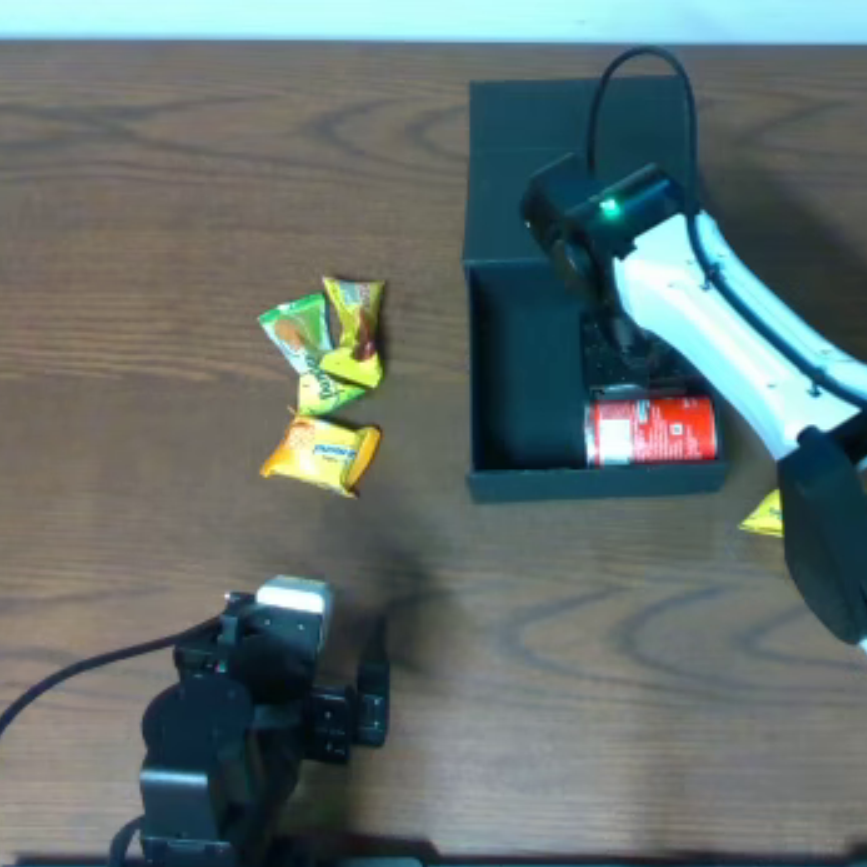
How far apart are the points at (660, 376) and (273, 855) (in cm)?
40.8
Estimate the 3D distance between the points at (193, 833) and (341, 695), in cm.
13.5
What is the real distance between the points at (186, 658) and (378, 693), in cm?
12.5
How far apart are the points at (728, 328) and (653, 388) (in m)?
0.235
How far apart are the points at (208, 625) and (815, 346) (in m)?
0.432
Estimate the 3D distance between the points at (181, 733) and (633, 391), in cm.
39.3
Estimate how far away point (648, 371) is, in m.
0.816
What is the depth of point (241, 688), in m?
0.621
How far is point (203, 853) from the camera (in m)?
0.607
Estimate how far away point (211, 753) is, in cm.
58.5
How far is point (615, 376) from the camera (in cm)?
83.8
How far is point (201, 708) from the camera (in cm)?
60.9
